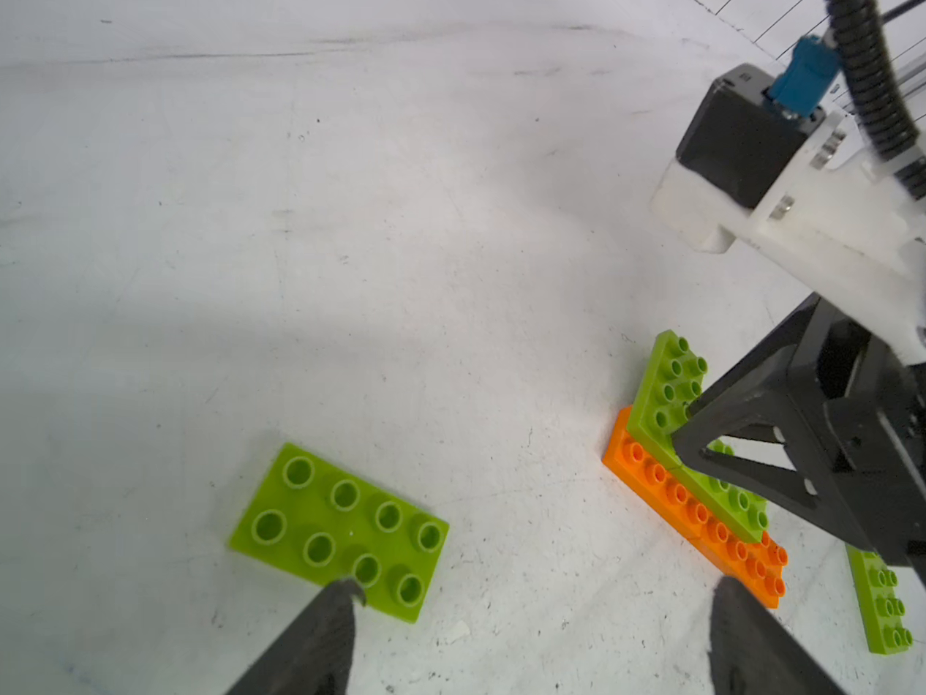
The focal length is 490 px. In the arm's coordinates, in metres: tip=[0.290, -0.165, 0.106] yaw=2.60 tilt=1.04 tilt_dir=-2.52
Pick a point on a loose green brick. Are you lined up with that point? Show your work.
Loose green brick: pixel (340, 532)
Going straight down, the gripper lands at: (366, 586)
Error right in the picture ≈ -0.009 m
Error up in the picture ≈ 0.015 m
Picture right, in the arm's axes = (cos(yaw), sin(yaw)) = (cos(2.60), sin(2.60)) = (-0.857, 0.516)
Picture up, in the arm's axes = (-sin(yaw), cos(yaw)) = (-0.516, -0.857)
Move = error right * picture right + error up * picture up = -0.009 * (-0.857, 0.516) + 0.015 * (-0.516, -0.857) = (0.000, -0.017) m
Goal = tip + move = (0.290, -0.165) + (0.000, -0.017) = (0.290, -0.182) m
Length of the move = sqrt(0.000^2 + (-0.017)^2) = 0.017 m
Lined up (within 0.02 m)? 0.017 < 0.02, so yes
